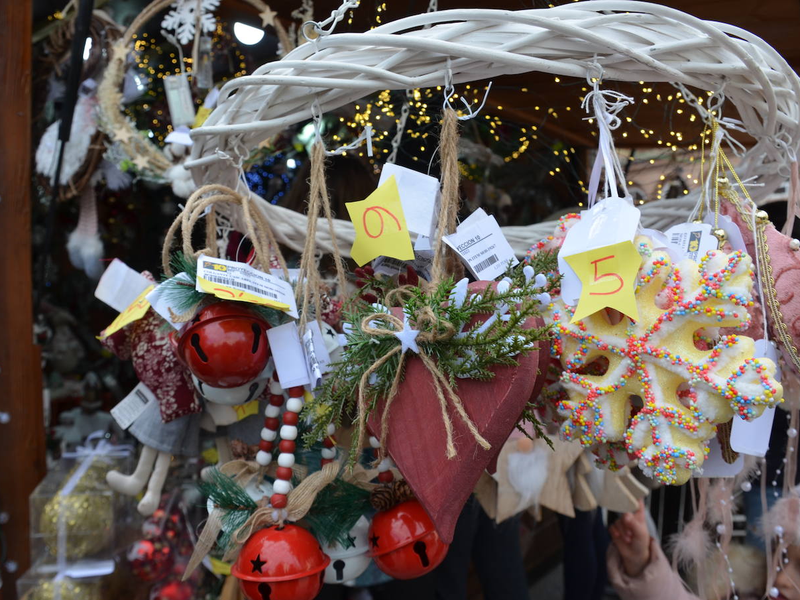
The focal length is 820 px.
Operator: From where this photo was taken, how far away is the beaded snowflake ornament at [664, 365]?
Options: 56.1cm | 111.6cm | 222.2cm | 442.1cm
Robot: 56.1cm
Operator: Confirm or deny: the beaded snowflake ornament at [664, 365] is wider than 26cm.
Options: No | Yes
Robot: No
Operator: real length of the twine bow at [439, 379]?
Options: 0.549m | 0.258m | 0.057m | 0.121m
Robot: 0.121m
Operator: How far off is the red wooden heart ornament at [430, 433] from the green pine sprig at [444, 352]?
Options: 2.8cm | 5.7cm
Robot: 5.7cm
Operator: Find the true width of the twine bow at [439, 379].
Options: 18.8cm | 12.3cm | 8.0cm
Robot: 8.0cm
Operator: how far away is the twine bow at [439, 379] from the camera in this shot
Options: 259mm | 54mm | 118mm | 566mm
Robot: 566mm
